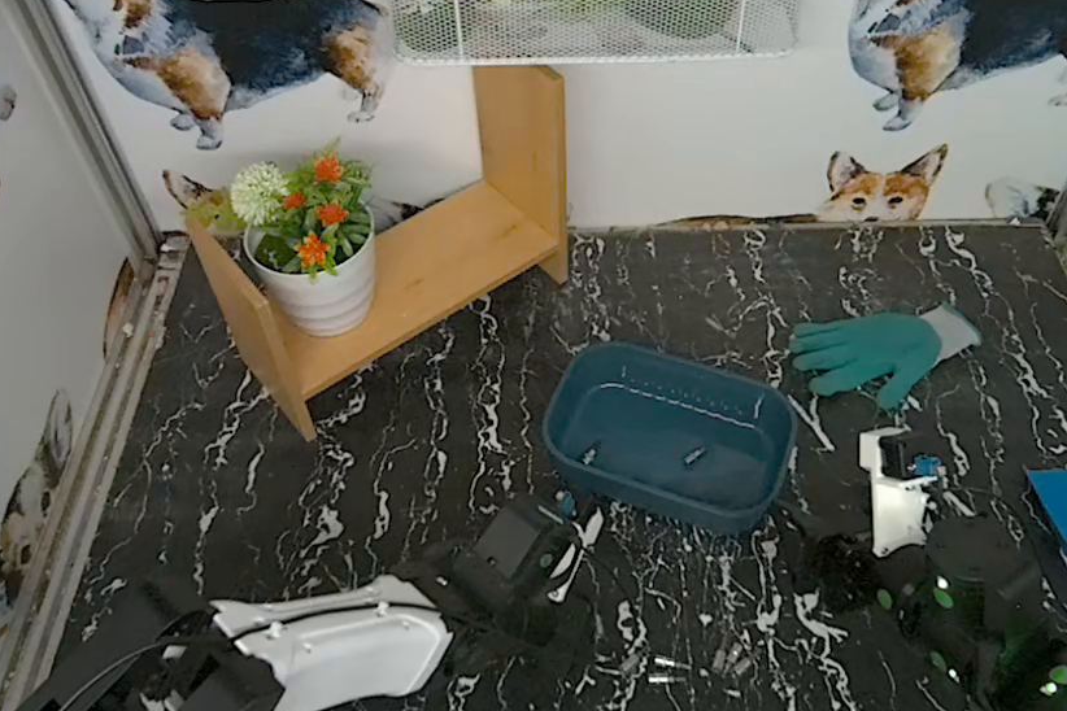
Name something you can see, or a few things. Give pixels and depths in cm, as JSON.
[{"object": "teal plastic storage box", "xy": [675, 439], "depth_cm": 105.3}, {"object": "wooden shelf", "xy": [438, 262], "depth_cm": 113.8}, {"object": "white pot with flowers", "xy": [309, 234], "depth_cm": 94.1}, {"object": "green work glove", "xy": [841, 356], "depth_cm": 109.8}]
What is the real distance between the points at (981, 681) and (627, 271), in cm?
67.9
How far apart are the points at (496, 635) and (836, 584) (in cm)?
26.2
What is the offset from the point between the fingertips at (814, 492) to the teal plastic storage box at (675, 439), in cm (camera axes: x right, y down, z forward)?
-9.6, -1.8, 21.9
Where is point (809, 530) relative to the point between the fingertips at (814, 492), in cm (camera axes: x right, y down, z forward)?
-2.8, 1.2, -9.4
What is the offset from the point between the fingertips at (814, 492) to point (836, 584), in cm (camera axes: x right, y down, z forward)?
-0.7, 5.3, -9.4
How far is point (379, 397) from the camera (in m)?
1.085
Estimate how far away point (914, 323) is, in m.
1.142
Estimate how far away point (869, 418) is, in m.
1.067
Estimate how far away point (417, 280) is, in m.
1.100
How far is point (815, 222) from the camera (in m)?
1.281
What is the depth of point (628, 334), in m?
1.143
